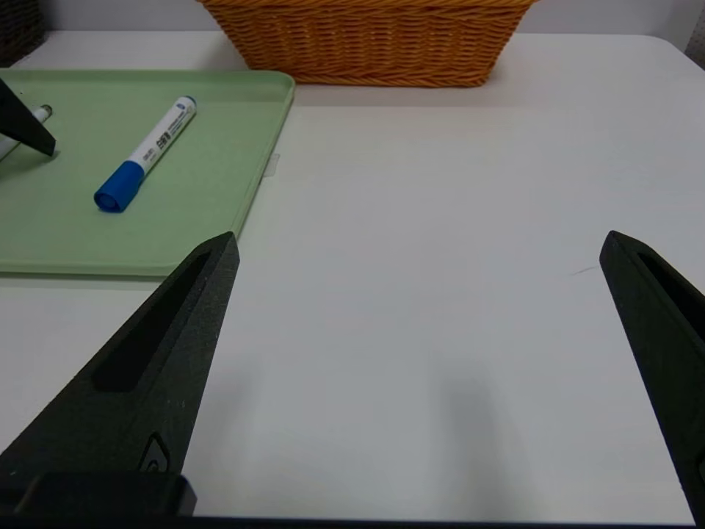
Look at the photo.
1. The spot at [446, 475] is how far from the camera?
18.1 cm, roughly.
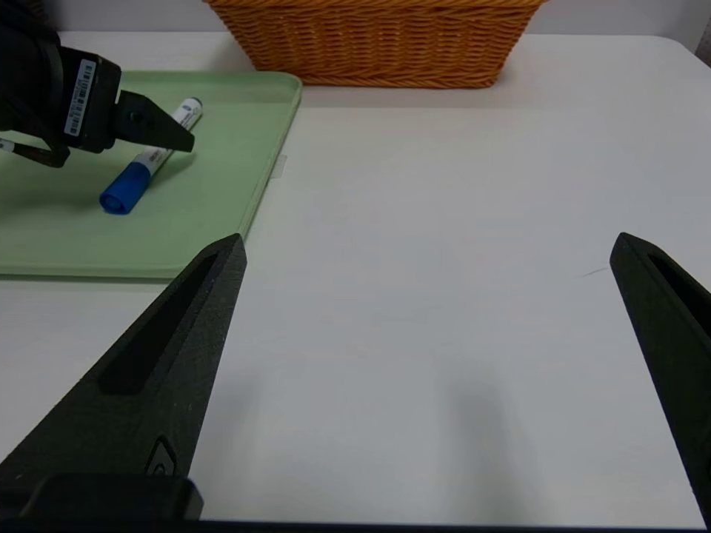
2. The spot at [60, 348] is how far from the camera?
23.7 cm, roughly.
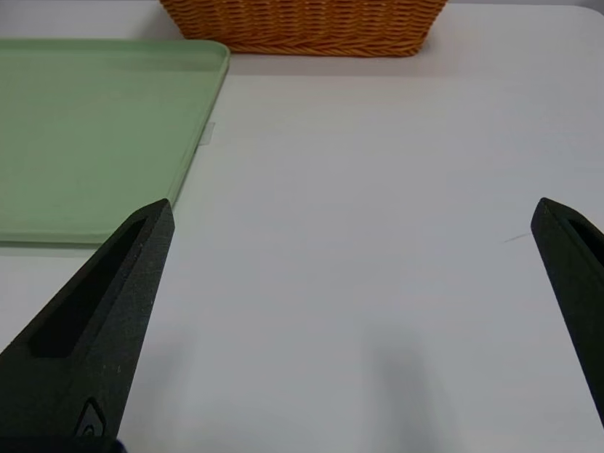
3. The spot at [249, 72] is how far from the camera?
42.3 cm, roughly.
